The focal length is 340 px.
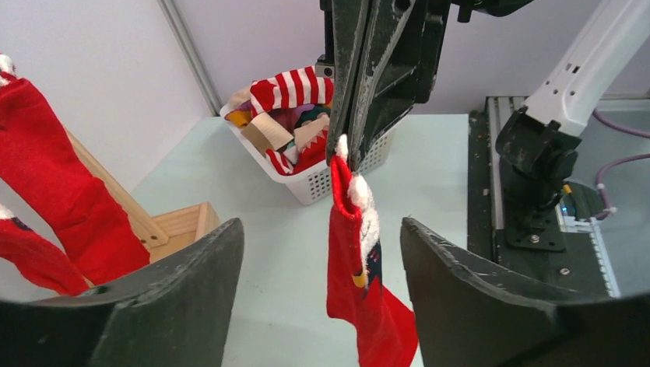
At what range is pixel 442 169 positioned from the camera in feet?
2.010

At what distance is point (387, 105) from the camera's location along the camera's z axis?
195 millimetres

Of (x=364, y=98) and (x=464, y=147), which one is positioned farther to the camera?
(x=464, y=147)

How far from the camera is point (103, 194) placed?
316mm

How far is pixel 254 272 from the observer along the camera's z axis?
1.730 ft

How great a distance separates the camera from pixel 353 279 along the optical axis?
14.2cm

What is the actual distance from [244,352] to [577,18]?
0.789 metres

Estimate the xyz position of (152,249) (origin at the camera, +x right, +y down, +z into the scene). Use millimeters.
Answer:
(-311, 119, 601)

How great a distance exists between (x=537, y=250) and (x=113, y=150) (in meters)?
0.801

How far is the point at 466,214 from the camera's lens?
1.744ft

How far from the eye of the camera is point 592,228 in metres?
0.464

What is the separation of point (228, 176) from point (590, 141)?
69.7cm

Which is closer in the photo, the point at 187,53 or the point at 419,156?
the point at 419,156

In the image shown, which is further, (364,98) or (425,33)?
(425,33)

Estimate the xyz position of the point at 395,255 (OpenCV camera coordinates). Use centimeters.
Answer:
(10.6, 10.8, 49.9)

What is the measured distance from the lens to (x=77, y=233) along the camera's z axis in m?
0.288

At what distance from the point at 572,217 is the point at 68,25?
907mm

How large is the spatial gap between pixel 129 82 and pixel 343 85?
0.745 m

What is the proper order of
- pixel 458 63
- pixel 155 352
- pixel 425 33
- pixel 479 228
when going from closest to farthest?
pixel 155 352 → pixel 425 33 → pixel 479 228 → pixel 458 63

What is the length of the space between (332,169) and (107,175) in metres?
0.483

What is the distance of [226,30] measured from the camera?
2.694 feet

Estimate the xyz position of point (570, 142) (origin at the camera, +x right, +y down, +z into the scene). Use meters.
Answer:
(0.301, -0.050, 0.407)

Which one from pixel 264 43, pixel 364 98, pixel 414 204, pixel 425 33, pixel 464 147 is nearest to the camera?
pixel 364 98
